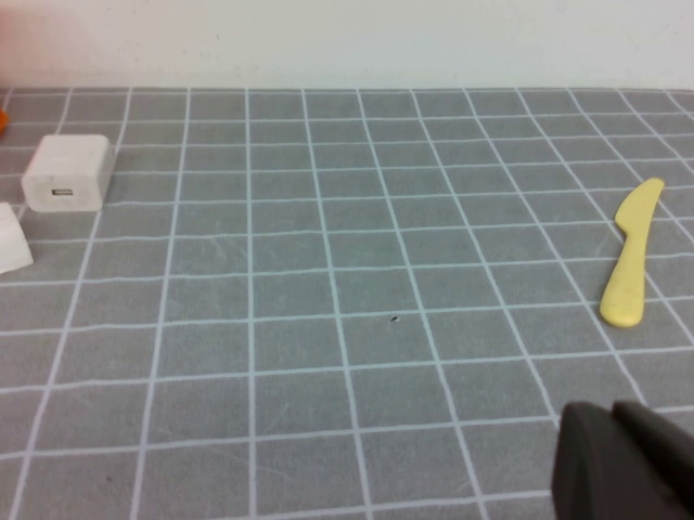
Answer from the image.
point (337,350) depth value (mm) = 360
point (292,484) distance from lens (mm) = 298
3D distance between point (337,350) and point (411,99) (mm) = 321
farther of point (318,275) and point (411,99) = point (411,99)
depth at point (123,330) (mm) = 360
point (149,190) depth (mm) = 465
point (270,23) / point (318,275) distance (mm) = 275
camera range to point (270,23) (mm) = 568
